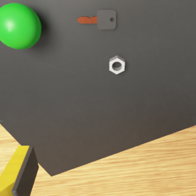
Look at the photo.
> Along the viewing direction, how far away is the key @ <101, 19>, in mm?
211 millimeters.
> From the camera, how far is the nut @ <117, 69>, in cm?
23.5 centimeters.
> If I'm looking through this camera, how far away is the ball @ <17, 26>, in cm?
18.5 centimeters.
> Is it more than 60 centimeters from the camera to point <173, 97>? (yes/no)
No.
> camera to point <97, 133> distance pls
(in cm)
29.0 centimeters.
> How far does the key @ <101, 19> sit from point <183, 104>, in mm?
139 millimeters.
